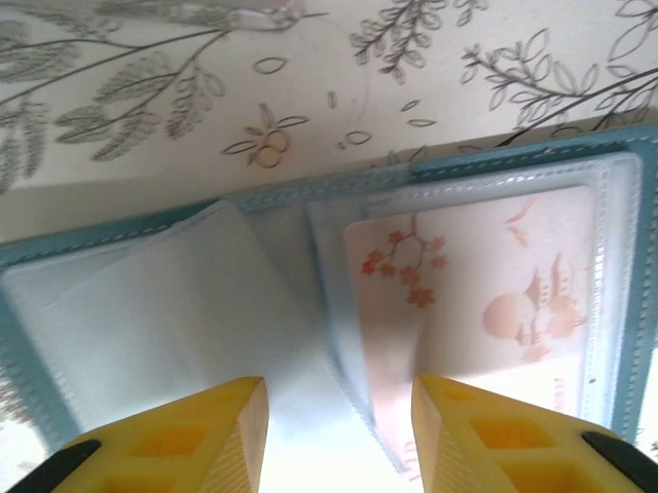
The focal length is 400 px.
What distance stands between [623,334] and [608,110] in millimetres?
60

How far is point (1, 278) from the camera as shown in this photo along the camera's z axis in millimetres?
99

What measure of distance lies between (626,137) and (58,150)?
127 mm

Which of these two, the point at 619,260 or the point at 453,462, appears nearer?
the point at 453,462

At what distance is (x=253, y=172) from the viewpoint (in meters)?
0.091

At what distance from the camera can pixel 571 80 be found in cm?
8.5

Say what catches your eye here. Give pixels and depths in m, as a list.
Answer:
- pale pink card (483, 288): 0.093 m

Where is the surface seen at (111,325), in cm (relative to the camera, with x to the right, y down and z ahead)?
(-5.7, 2.0, 10.3)

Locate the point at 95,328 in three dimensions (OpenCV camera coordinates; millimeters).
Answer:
(-62, 21, 103)

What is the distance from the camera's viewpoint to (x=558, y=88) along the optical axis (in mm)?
85

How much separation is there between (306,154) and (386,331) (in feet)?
0.151

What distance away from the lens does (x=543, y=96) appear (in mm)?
86

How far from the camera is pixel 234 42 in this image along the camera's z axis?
0.265 feet

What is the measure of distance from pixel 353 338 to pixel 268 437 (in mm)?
41

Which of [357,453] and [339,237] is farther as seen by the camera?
[357,453]

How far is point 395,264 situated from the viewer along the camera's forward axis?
0.295ft

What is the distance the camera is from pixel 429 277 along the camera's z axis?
9.1 centimetres

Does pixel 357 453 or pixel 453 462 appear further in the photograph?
pixel 357 453
